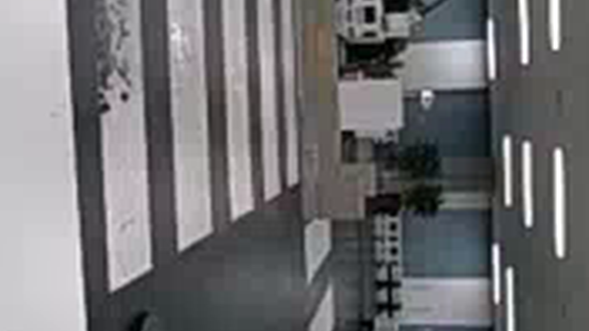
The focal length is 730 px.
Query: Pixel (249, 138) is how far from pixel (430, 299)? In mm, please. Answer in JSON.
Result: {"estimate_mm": 8850}
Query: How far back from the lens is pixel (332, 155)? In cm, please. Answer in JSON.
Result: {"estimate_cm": 736.5}
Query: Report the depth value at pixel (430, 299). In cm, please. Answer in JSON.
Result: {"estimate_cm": 1259.7}
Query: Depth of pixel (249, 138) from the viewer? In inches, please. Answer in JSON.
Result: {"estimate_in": 177.0}
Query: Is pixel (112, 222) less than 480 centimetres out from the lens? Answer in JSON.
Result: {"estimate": true}
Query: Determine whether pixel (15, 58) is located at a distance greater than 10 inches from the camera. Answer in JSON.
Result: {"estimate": true}
